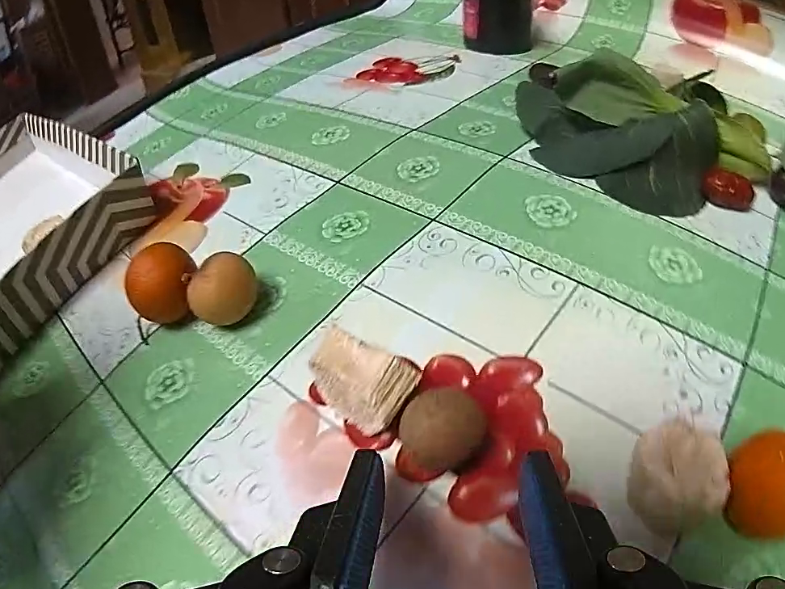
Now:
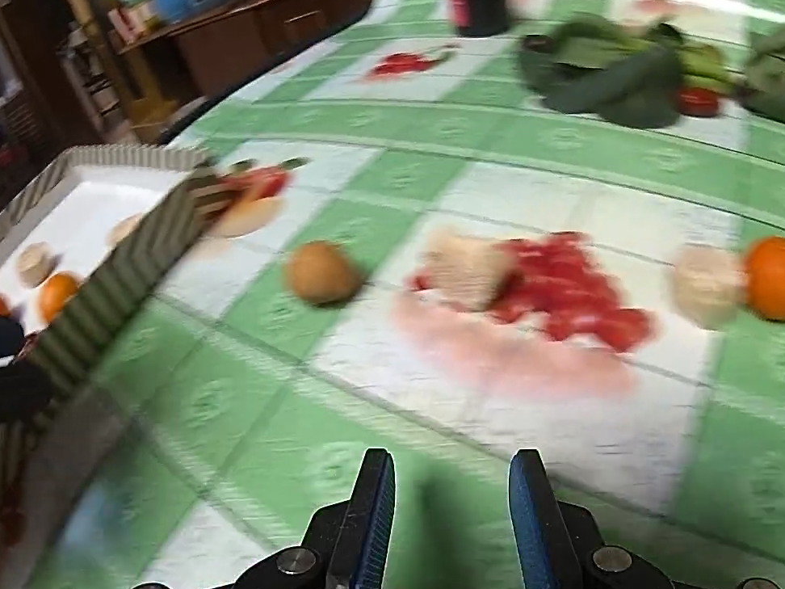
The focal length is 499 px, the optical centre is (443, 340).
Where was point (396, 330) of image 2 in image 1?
[279, 455]
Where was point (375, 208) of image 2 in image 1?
[297, 267]
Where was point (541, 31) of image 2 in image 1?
[558, 60]
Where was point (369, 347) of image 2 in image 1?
[242, 470]
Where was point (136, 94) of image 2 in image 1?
[152, 41]
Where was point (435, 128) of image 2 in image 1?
[401, 166]
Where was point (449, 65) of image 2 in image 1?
[445, 83]
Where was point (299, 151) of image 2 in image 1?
[246, 165]
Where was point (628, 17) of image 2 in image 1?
[662, 61]
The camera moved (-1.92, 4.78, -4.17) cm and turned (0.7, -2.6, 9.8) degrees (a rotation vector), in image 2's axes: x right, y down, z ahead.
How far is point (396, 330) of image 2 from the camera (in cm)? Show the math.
Same point in image 1: (279, 455)
Lens distortion: too large to triangulate
Depth by eye ≈ 18.5 cm
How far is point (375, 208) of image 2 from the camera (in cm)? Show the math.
Same point in image 1: (297, 267)
Lens distortion: small
With the camera's turn undone = (297, 267) rotated by (-0.7, 2.6, -9.8) degrees = (312, 298)
Shift in y = 298 − 208 = 90 px
Pixels from centre = 298 − 340 = -42 px
Depth = (focal length × move down − pixels from centre × move ahead) ÷ shift = (499 × 4.78 − (-42) × (-4.17)) ÷ 90 = (2385.22 − 175.14) ÷ 90 = 2210.08 ÷ 90 = 24.6 cm
